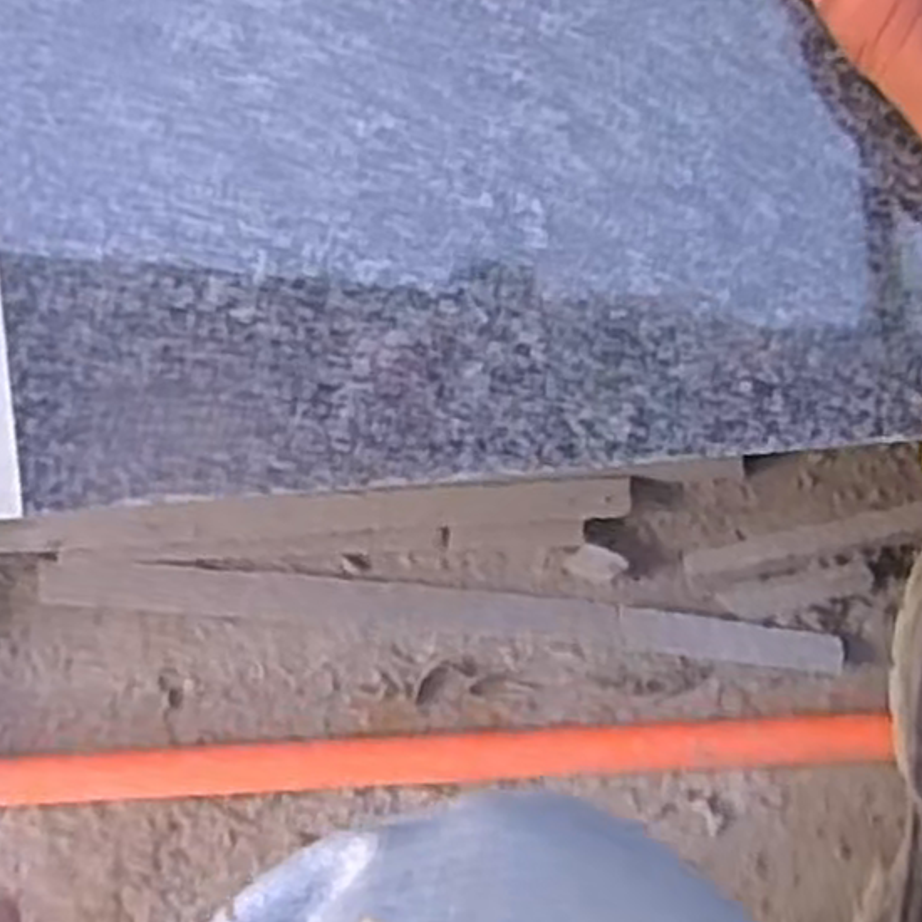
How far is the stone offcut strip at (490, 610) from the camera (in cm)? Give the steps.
Opposite edges: (40, 574), (845, 652)
True size: about 35.1 cm
Size in pixels = sqrt((845 - 40)^2 + (652 - 574)^2) = 809 px
Focal length: about 1250 px
Distance from the camera = focal length * true size / size in pixels = 1250 * 35.1 / 809 = 54.2 cm
